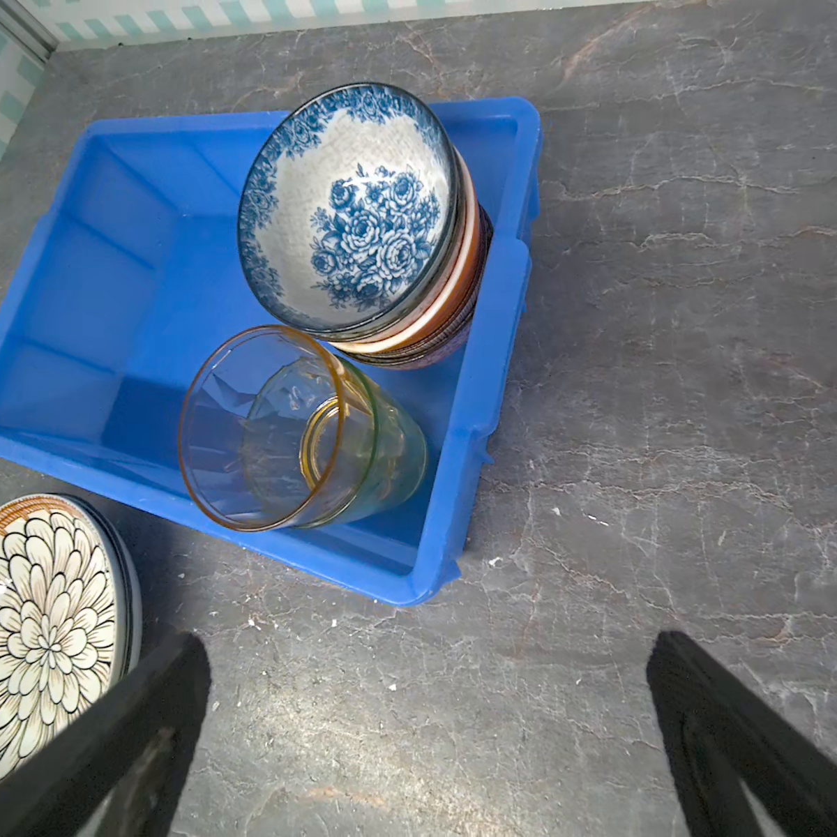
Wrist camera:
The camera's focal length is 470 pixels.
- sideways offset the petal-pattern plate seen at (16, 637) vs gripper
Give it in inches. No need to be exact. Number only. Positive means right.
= -13
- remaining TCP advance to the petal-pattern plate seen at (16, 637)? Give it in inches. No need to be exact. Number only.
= 8
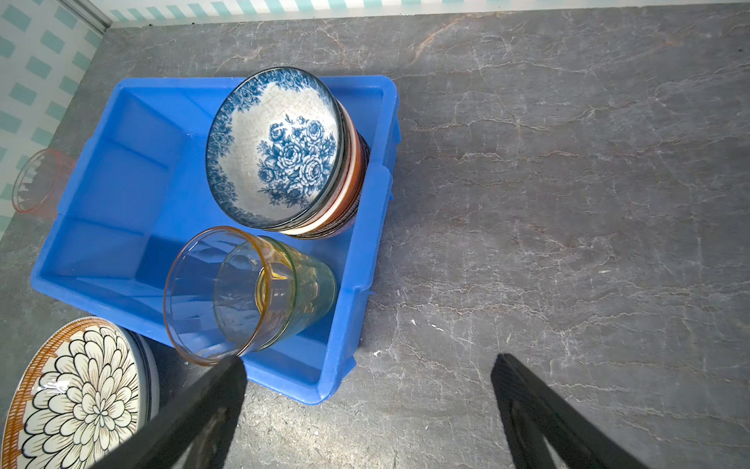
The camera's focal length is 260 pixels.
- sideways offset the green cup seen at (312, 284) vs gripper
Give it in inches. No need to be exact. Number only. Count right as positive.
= -2
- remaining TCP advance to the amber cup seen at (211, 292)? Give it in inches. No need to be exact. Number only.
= 4
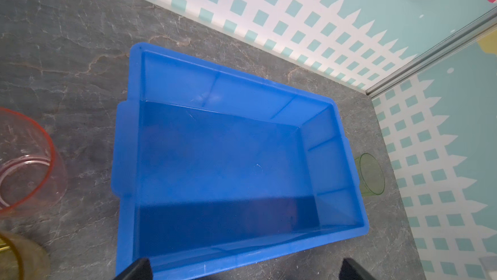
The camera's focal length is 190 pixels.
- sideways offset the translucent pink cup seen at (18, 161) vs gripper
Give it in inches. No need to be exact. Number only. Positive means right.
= -10
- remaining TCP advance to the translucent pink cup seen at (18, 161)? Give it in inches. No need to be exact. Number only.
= 5
